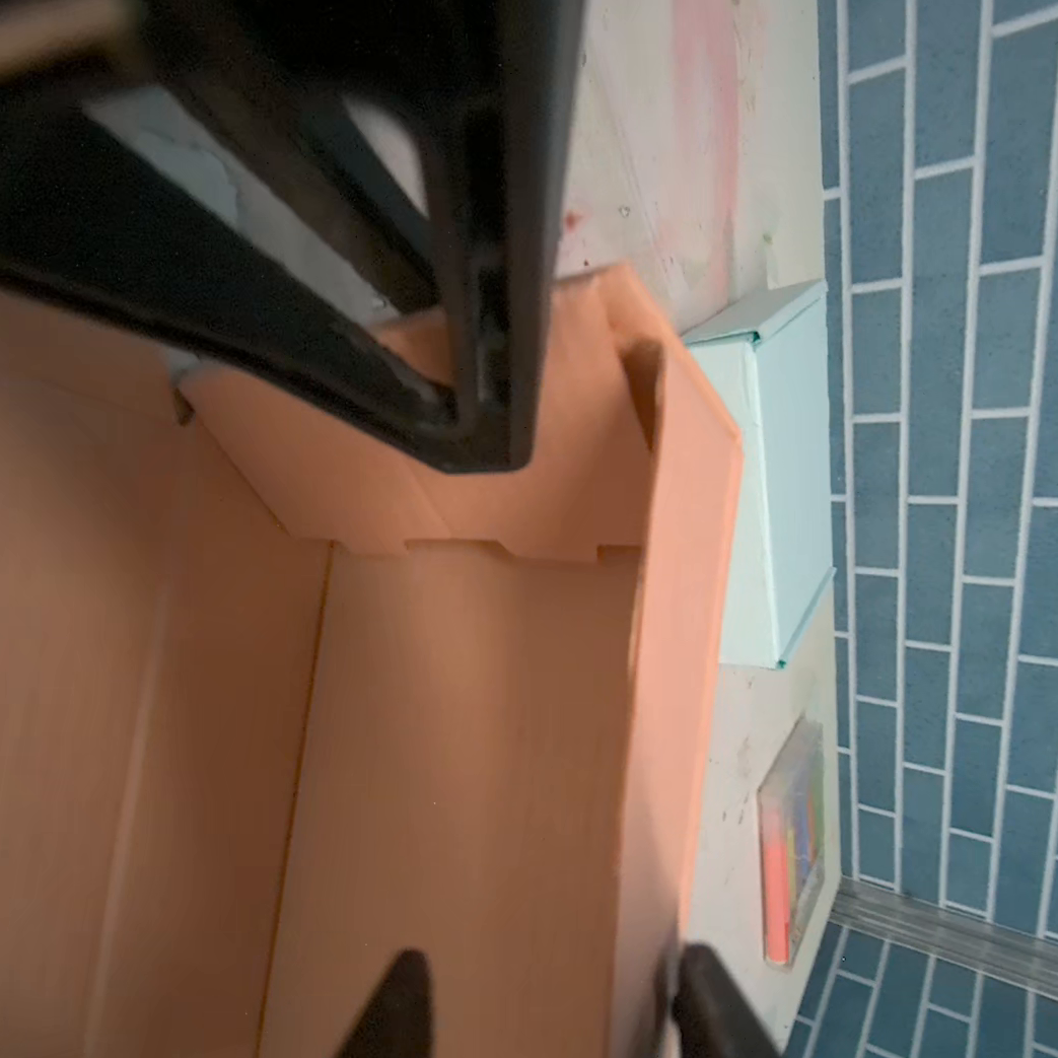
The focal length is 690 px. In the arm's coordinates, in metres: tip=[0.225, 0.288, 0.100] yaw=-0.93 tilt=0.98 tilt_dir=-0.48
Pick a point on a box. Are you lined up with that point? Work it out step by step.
Box: pixel (65, 715)
Going straight down, the gripper lands at: (538, 987)
Offset right in the picture: about -0.025 m
Offset up in the picture: about 0.028 m
Picture right, in the arm's axes = (cos(yaw), sin(yaw)) = (cos(-0.93), sin(-0.93)) = (0.598, -0.802)
Picture up, in the arm's axes = (-sin(yaw), cos(yaw)) = (0.802, 0.598)
Move = offset right * picture right + offset up * picture up = -0.025 * (0.598, -0.802) + 0.028 * (0.802, 0.598) = (0.008, 0.037) m
Goal = tip + move = (0.225, 0.288) + (0.008, 0.037) = (0.233, 0.325) m
Length of the move = sqrt(0.008^2 + 0.037^2) = 0.038 m
Lined up (within 0.02 m)? 0.038 >= 0.02, so no
